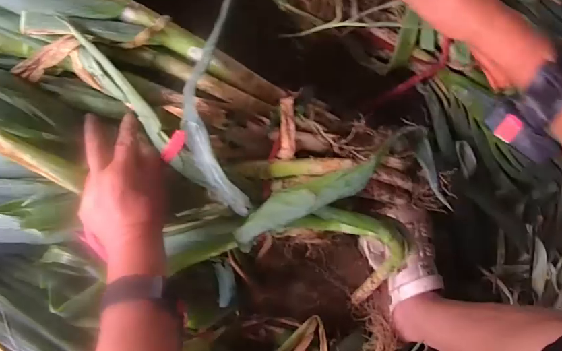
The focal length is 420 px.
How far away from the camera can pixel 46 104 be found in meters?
0.372

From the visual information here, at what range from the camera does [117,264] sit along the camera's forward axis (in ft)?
1.179

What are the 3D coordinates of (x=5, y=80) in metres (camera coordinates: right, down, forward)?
(-0.271, -0.091, 0.340)

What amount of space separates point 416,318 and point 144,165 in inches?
17.96

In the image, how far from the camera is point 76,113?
15.46 inches

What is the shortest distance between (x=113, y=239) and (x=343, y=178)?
0.758ft

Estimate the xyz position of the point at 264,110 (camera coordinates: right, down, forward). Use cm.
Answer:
(-1.7, -6.7, 42.9)

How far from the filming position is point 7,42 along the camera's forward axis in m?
0.343

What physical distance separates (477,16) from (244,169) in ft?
0.878

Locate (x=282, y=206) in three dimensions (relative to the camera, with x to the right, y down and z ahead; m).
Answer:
(0.003, 0.030, 0.409)

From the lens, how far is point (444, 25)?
322mm

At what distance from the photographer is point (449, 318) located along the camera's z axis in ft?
1.791

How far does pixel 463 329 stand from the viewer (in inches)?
20.44

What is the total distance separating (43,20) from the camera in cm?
33.9

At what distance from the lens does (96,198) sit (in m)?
0.354
